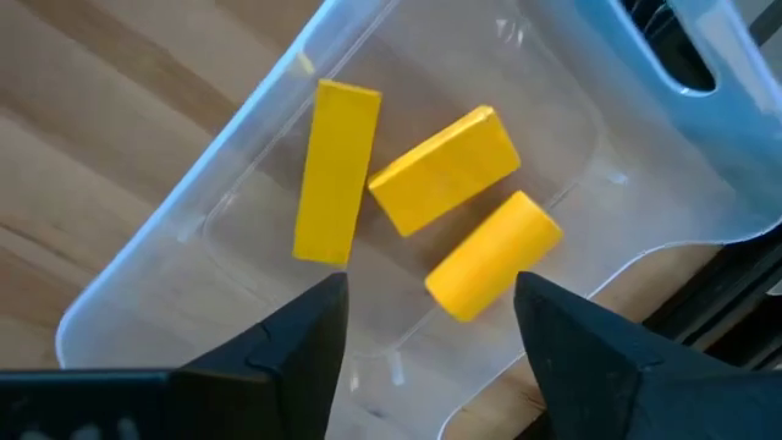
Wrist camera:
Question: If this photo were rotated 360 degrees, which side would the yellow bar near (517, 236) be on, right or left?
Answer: right

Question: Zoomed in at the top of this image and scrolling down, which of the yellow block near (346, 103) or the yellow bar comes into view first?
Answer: the yellow block

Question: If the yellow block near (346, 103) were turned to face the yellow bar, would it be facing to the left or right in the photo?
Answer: right

